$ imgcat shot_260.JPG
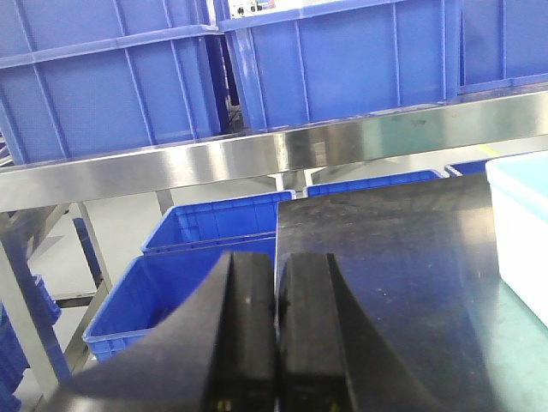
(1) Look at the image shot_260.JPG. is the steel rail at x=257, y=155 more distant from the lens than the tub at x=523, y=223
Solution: Yes
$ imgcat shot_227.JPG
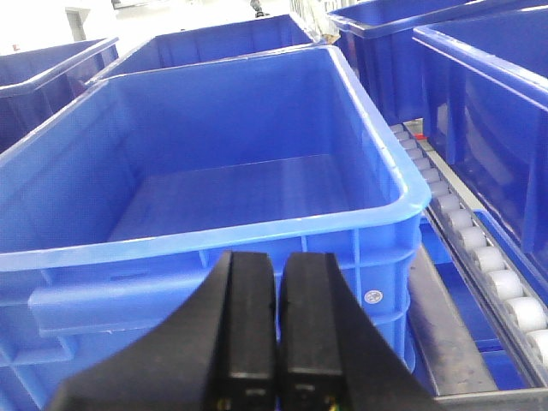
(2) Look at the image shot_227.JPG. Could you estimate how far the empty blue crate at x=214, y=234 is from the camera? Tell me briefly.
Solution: Somewhere near 20 centimetres.
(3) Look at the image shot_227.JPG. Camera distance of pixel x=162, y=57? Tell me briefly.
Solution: Close to 90 centimetres.
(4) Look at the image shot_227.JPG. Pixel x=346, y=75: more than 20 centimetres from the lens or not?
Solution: Yes
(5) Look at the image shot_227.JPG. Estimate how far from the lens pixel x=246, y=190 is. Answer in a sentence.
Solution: I'd say 57 centimetres.
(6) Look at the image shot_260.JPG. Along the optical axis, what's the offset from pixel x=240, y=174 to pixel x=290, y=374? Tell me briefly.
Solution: Just about -53 centimetres.
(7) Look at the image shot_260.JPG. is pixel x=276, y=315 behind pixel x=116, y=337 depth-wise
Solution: No
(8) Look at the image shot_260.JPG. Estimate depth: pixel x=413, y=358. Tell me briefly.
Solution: Estimated at 30 centimetres.
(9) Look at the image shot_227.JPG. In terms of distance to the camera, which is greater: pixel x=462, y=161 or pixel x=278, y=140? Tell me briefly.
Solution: Pixel x=278, y=140, I'd say.
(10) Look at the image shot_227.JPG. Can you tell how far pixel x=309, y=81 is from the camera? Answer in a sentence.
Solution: I'd estimate 57 centimetres.
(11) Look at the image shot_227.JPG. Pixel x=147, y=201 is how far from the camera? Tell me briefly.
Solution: 58 centimetres or so.
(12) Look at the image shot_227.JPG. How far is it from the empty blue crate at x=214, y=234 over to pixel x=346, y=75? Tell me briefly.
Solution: About 29 centimetres, straight-line.
